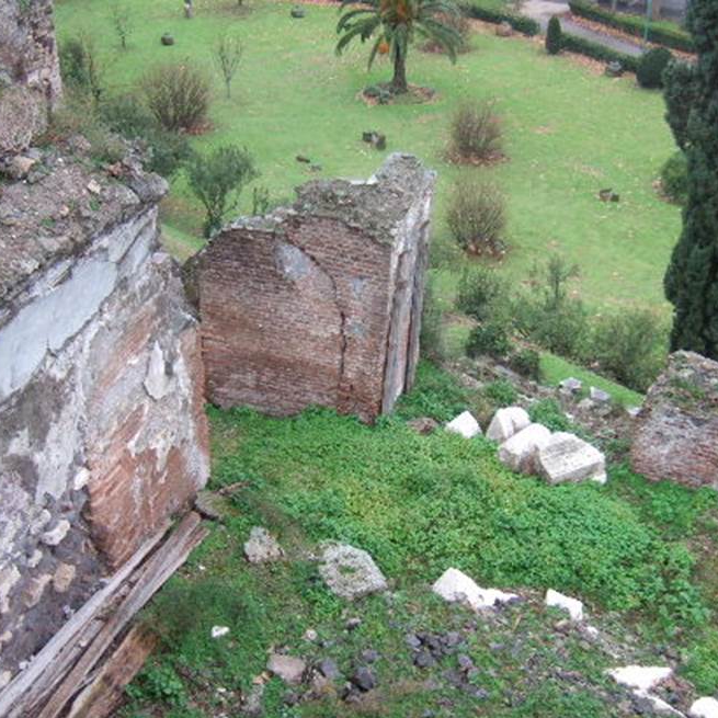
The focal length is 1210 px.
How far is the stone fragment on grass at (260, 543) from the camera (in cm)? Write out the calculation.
Edge pixels: (242, 551), (283, 551)
Physical size ≈ 26.1 cm
Size in the image = 283 - 242 = 41 px
Distance = focal length * physical size / size in the image = 1210 * 26.1 / 41 = 770.3 cm
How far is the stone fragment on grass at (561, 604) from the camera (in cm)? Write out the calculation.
Edge pixels: (545, 594), (584, 615)
Physical size ≈ 30.2 cm
Size in the image = sqrt((584 - 545)^2 + (615 - 594)^2) = 44 px
Distance = focal length * physical size / size in the image = 1210 * 30.2 / 44 = 830.5 cm
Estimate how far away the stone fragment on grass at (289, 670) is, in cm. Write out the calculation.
Edge pixels: (266, 666), (306, 666)
Physical size ≈ 22.7 cm
Size in the image = 306 - 266 = 40 px
Distance = focal length * physical size / size in the image = 1210 * 22.7 / 40 = 686.7 cm
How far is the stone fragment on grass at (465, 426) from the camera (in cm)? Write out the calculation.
Edge pixels: (446, 430), (471, 413)
Physical size ≈ 25.7 cm
Size in the image = sqrt((471 - 446)^2 + (430 - 413)^2) = 30 px
Distance = focal length * physical size / size in the image = 1210 * 25.7 / 30 = 1036.6 cm
